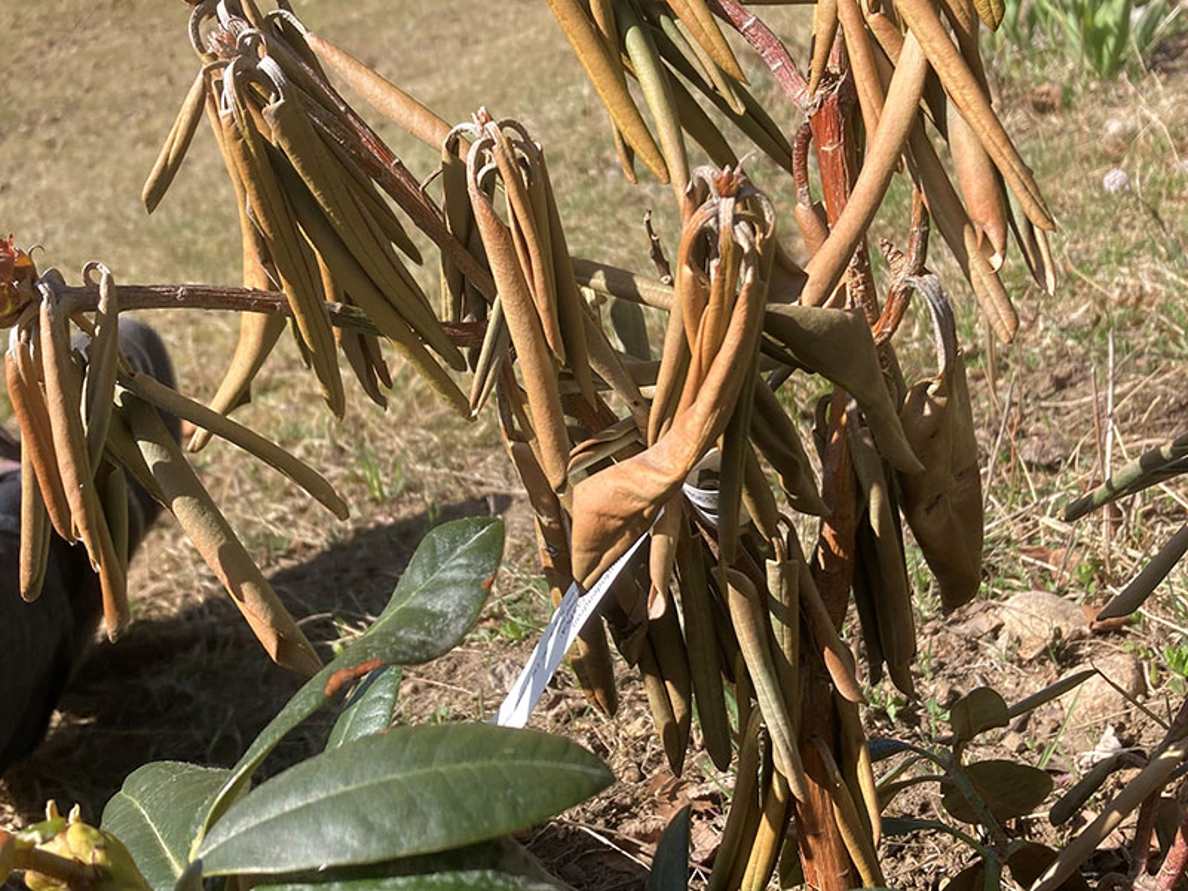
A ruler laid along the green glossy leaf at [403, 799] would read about 14.7 centimeters.
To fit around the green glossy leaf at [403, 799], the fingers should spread 4.5 centimeters.
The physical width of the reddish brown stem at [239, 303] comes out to 0.8 centimeters.
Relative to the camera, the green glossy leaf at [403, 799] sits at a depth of 69.7 centimeters.
